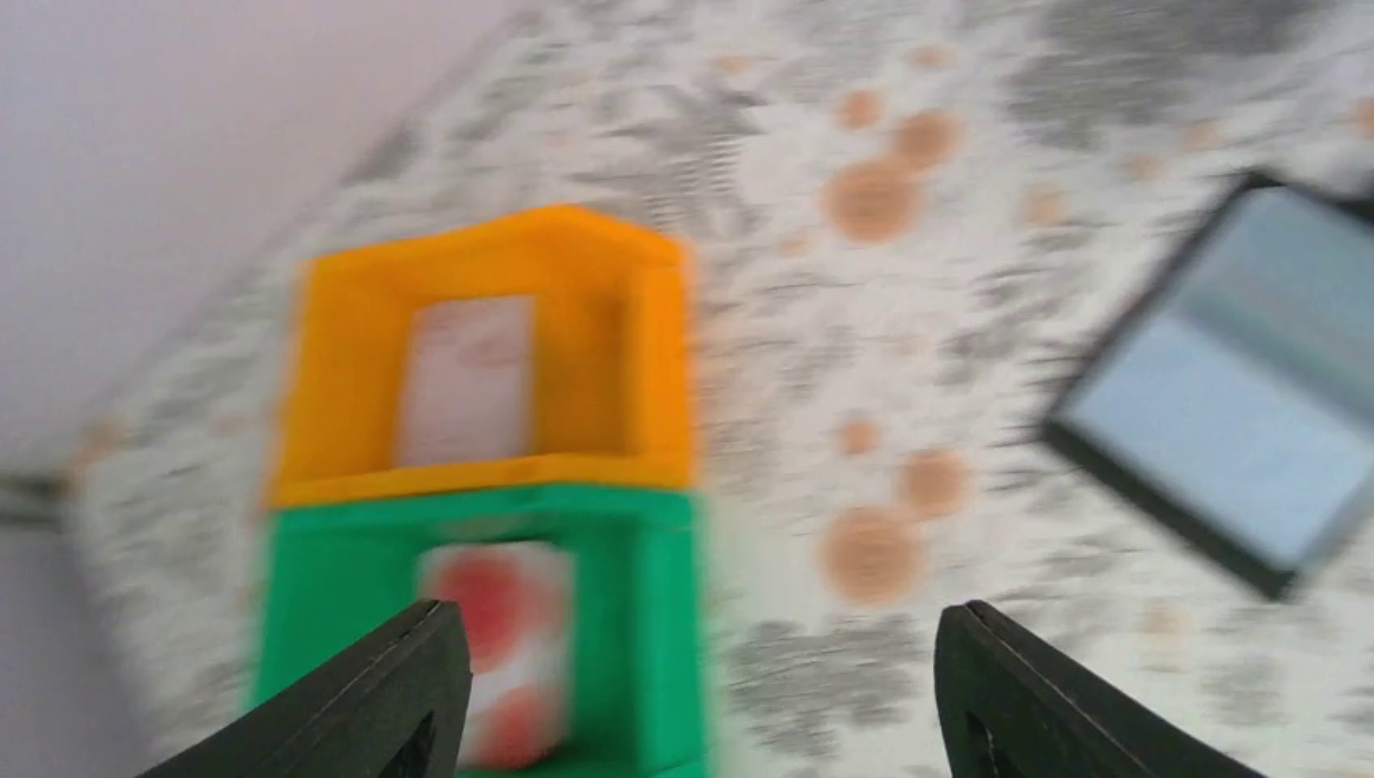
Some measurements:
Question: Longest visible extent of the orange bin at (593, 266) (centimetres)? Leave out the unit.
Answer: 17.7

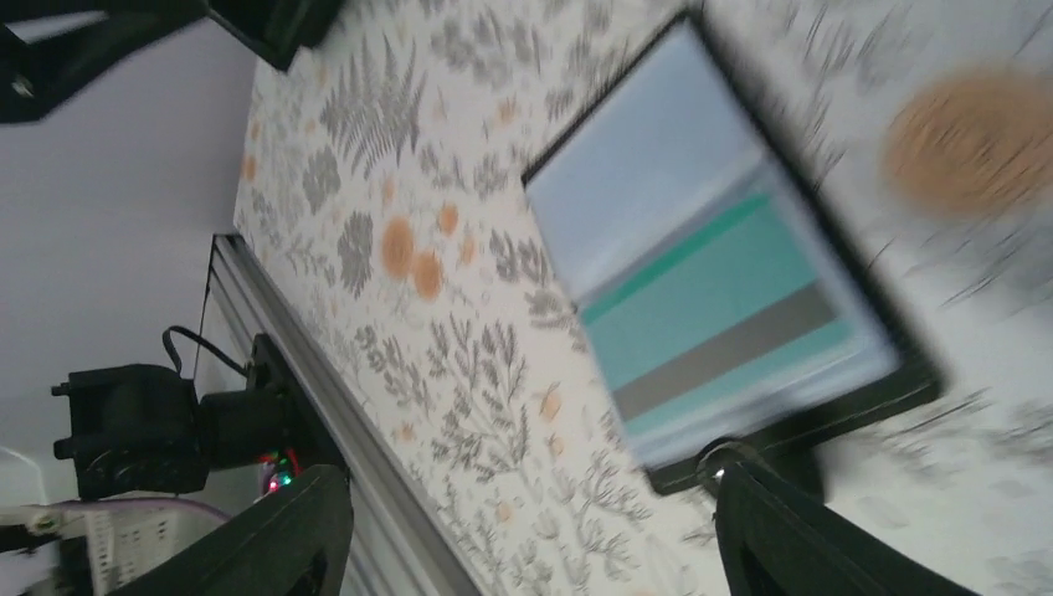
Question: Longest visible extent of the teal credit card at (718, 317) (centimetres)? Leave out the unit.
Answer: 8.5

